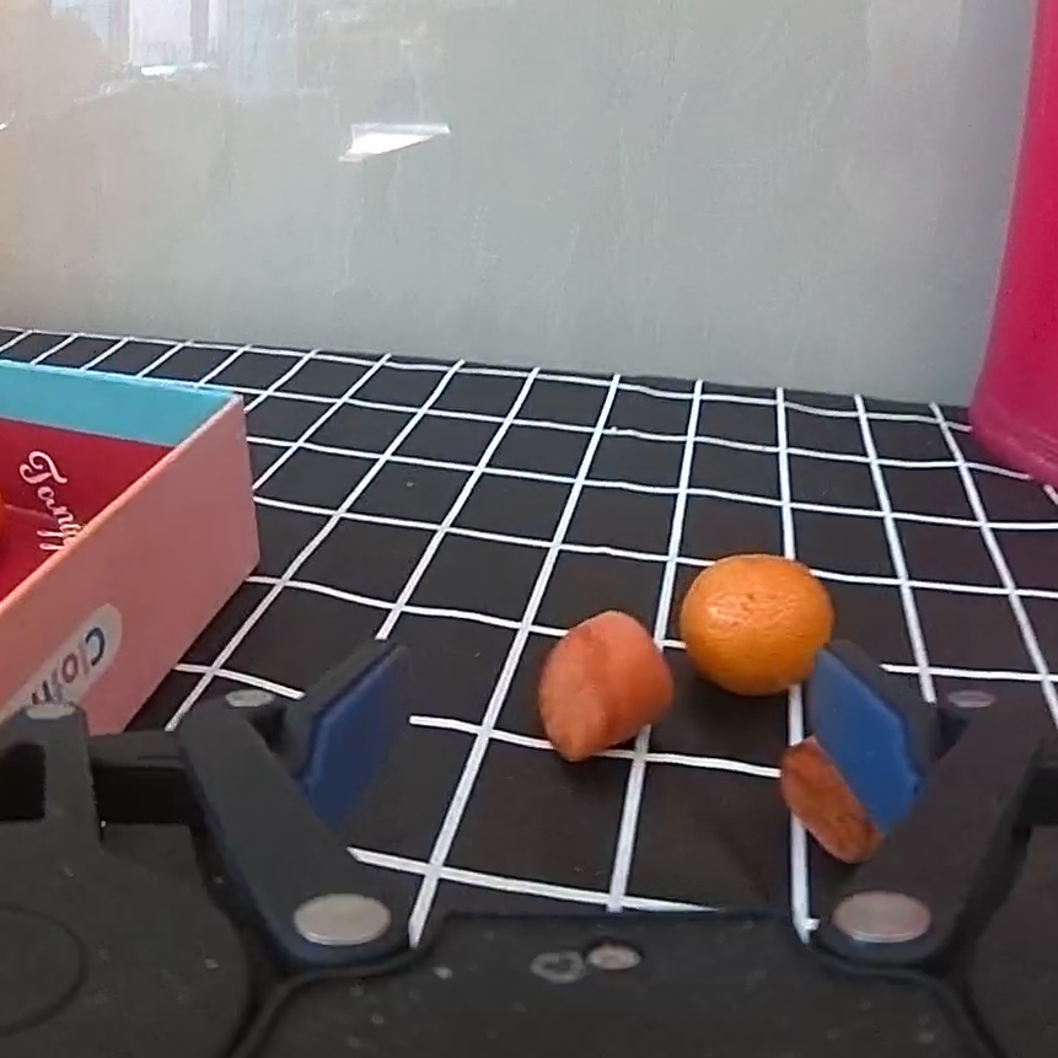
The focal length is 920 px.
If you guide a person sharing the camera's view toward the red box at (x=141, y=595) by clock directions, with 12 straight ahead, is it closer to 3 o'clock or 9 o'clock? 9 o'clock
Swinging the camera right or left: which one points it more at the red box at (x=141, y=595)? Left
